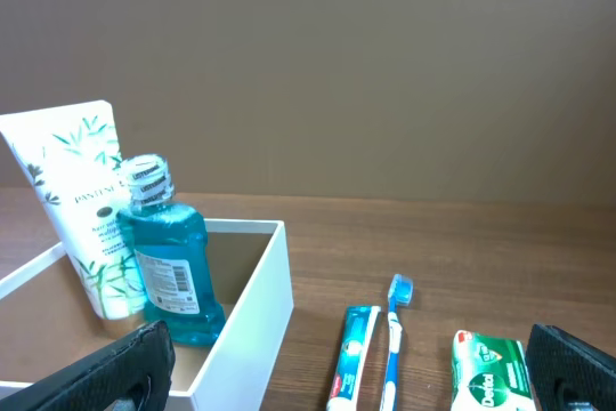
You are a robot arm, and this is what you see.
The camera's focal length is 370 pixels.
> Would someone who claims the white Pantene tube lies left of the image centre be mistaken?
no
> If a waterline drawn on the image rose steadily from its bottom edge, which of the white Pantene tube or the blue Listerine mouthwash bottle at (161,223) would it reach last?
the white Pantene tube
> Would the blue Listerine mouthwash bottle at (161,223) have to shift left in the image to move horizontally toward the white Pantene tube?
yes
